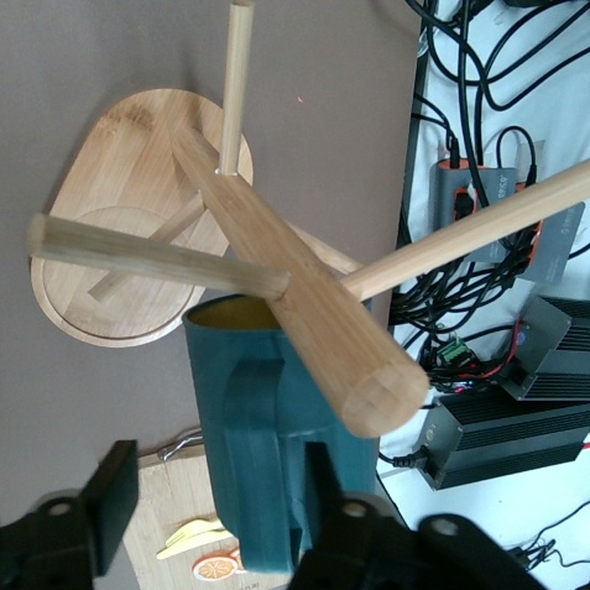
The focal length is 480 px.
what's the in-plane offset to the oval wooden tray @ (126,184) from the tool tip's line
Use millimeters. A rough figure will do.
Answer: left 81 mm / up 132 mm
How far does the hand have to reach forward to get level with the oval wooden tray @ (126,184)? Use millimeters. A rough figure will do.
Answer: 200 mm
What is the wooden mug tree @ (371,382)'s position relative to the fingertips, in the tool frame? Use millimeters. A rough figure will do.
Answer: right 40 mm / up 47 mm / back 45 mm
